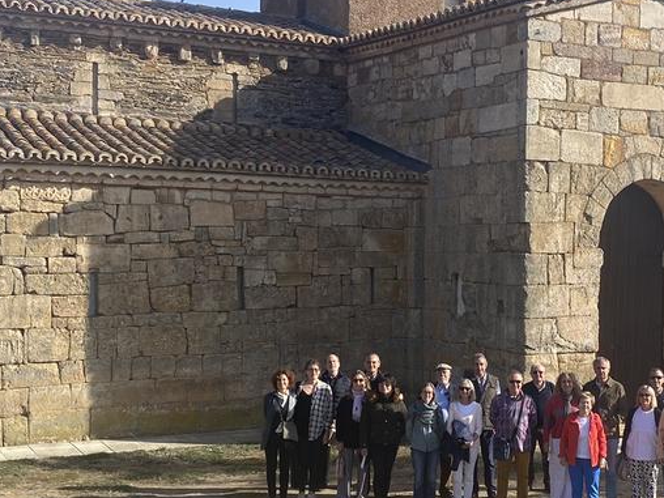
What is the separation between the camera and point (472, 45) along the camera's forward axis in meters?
14.6

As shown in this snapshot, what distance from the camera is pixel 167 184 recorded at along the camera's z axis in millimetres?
14648

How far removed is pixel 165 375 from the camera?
1468cm

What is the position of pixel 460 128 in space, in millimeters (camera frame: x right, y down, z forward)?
(1796, -1668, 14971)

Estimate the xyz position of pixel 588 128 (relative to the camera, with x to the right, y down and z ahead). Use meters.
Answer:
(3.33, -1.56, 13.78)

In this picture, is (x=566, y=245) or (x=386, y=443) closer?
(x=386, y=443)

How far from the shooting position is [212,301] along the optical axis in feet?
49.0

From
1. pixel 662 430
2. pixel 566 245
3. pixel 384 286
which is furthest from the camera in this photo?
pixel 384 286

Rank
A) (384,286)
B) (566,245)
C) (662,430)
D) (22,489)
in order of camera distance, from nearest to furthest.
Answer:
(662,430) < (22,489) < (566,245) < (384,286)

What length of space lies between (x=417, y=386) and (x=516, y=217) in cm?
365

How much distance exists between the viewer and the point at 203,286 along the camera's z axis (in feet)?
48.8

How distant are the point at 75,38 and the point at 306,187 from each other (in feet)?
14.1

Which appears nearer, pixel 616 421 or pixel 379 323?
pixel 616 421

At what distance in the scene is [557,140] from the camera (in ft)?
44.6

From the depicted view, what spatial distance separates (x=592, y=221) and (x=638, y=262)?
1.52 metres

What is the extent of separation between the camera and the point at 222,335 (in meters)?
15.0

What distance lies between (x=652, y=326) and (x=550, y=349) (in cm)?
217

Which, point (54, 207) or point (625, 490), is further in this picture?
point (54, 207)

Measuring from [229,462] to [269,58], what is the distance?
7522mm

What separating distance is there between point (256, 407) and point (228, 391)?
1.60 ft

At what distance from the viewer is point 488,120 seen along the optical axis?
47.0 ft

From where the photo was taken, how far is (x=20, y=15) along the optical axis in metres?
16.4

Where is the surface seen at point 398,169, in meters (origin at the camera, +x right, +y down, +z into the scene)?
(0.97, -1.15, 15.73)
